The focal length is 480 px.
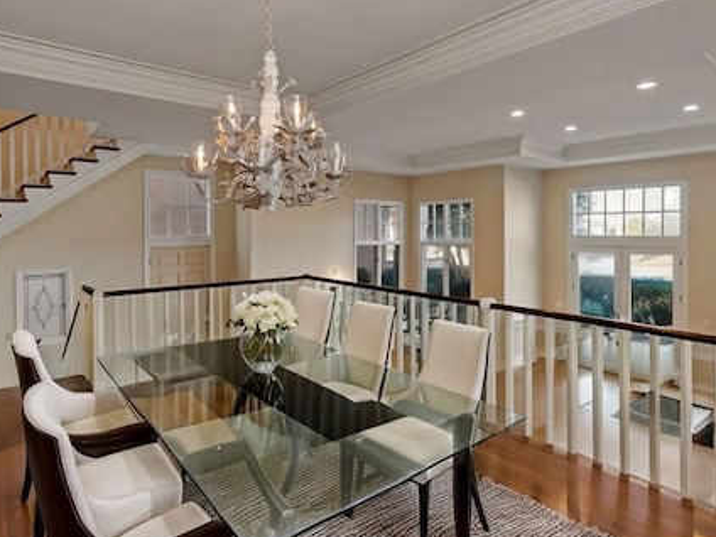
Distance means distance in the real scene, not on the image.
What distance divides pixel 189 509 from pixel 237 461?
0.23m

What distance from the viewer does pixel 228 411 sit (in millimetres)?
2344

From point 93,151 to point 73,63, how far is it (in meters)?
2.13

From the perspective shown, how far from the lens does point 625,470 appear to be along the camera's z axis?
3025mm

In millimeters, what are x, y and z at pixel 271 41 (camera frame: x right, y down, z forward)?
(-591, -1520, 3170)

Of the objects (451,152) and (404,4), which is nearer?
(404,4)

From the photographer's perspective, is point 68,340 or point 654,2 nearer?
point 654,2

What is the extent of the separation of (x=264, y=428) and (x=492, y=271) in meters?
5.68

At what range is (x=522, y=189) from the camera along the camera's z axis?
7.39m

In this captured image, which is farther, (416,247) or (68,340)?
(416,247)

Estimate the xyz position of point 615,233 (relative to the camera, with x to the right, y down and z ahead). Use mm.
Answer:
(3691, -501, 7191)

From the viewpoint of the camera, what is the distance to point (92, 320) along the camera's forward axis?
3.98 m

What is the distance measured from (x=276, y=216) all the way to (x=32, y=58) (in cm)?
357

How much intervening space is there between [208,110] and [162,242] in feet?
8.30

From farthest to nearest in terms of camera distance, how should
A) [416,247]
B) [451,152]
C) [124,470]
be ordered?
1. [416,247]
2. [451,152]
3. [124,470]

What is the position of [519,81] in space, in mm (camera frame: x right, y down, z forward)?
(1218, -1426, 3753)

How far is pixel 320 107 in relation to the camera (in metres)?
4.48

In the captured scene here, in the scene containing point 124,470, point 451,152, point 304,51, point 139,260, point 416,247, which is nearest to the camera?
point 124,470

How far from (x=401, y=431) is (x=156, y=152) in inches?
198

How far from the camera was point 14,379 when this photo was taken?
488 centimetres

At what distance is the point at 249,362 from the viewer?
2713 millimetres

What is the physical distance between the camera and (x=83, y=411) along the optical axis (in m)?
2.54

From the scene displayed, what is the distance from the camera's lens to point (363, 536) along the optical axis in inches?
91.7
